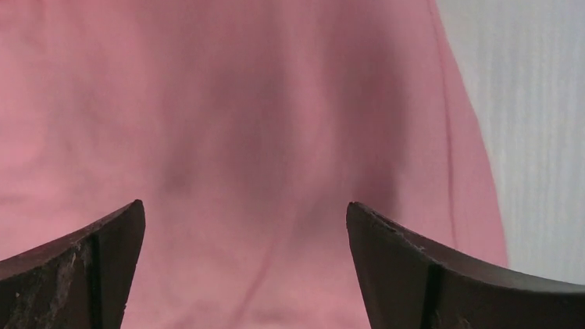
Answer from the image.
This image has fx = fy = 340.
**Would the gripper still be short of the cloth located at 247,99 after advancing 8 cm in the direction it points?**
no

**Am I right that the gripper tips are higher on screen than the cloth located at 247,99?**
no

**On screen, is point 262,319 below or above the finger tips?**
below

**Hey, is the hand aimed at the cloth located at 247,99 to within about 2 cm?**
no

